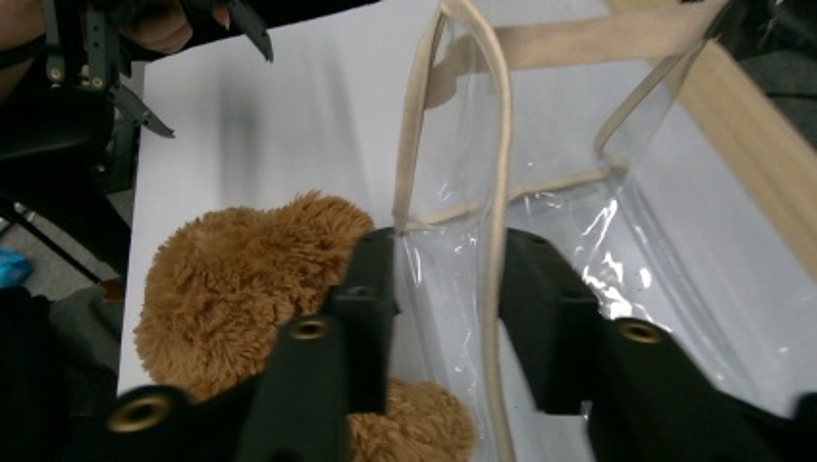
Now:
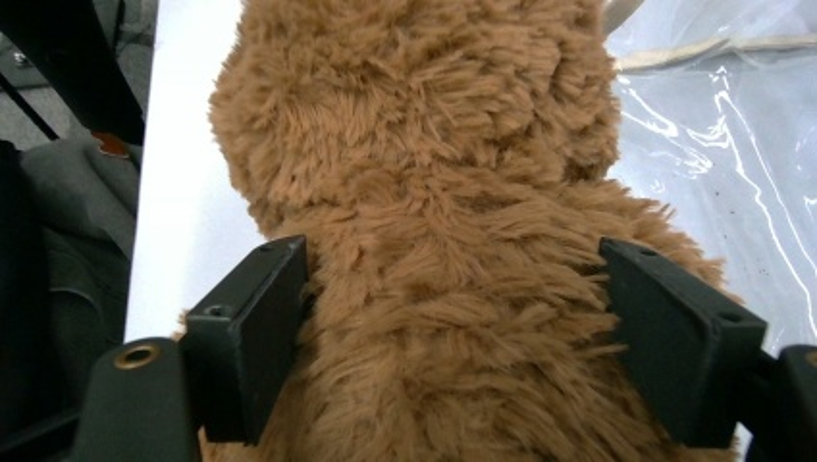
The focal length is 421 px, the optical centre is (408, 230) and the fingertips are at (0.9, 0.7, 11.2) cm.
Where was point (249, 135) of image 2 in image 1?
[147, 360]
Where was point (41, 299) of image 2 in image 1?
[62, 424]
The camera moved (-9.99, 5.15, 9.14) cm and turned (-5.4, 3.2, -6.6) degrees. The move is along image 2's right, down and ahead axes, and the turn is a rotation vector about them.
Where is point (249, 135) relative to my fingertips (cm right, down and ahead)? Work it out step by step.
Match in image 1: (147, 360)
Lens distortion: small
With the camera's turn undone = (147, 360) rotated by (5.4, -3.2, 6.6) degrees = (108, 289)
Shift in y = 289 − 135 = 154 px
Pixels from centre = 289 − 230 = 59 px
Depth = (focal length × move down − pixels from centre × move ahead) ÷ shift = (421 × 5.15 − 59 × 9.14) ÷ 154 = (2168.15 − 539.26) ÷ 154 = 1628.89 ÷ 154 = 10.6 cm
Right of the camera = (x − centre x) × depth ÷ focal length = (249 − 408) × 10.6 ÷ 421 = -4.0 cm
Down from the camera = (y − centre y) × depth ÷ focal length = (135 − 230) × 10.6 ÷ 421 = -2.4 cm
From the fingertips = (right, down, depth) − fingertips = (-4.0, -2.4, 10.6) − (0.9, 0.7, 11.2) = (-4.9, -3.1, -0.6) cm
Is that point where the fingertips would close? no
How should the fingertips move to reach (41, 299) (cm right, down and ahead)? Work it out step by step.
Match in image 1: (62, 424)
Lens distortion: small
With the camera's turn undone = (62, 424) rotated by (5.4, -3.2, 6.6) degrees = (15, 344)
Shift in y = 344 − 299 = 45 px
Pixels from centre = 344 − 230 = 114 px
Depth = (focal length × move down − pixels from centre × move ahead) ÷ shift = (421 × 5.15 − 114 × 9.14) ÷ 45 = (2168.15 − 1041.96) ÷ 45 = 1126.19 ÷ 45 = 25.0 cm
Right of the camera ≈ -22.0 cm
Down from the camera ≈ 4.1 cm
From the fingertips = (right, down, depth) − fingertips = (-22.0, 4.1, 25.0) − (0.9, 0.7, 11.2) = (-22.9, 3.4, 13.8) cm
Is that point where the fingertips would close? no
